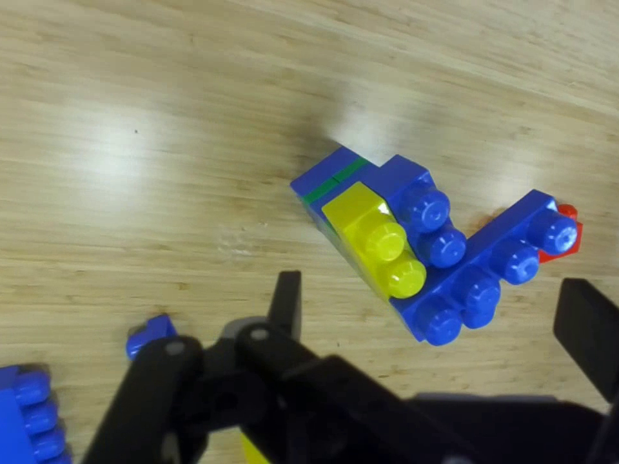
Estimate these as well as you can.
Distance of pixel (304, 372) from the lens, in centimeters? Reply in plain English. Pixel (304, 372) is at a depth of 9.3 cm.
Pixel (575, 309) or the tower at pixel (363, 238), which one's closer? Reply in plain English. Weighing the tower at pixel (363, 238) against pixel (575, 309) for camera distance, the nearer is pixel (575, 309).
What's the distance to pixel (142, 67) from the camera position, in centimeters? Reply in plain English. From the viewpoint of this photo, pixel (142, 67) is 36.1 cm away.
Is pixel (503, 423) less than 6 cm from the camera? no
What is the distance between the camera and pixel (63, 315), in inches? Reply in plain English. The distance from the camera to pixel (63, 315) is 16.2 in.
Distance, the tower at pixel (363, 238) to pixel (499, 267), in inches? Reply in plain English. The tower at pixel (363, 238) and pixel (499, 267) sit about 3.6 in from each other.
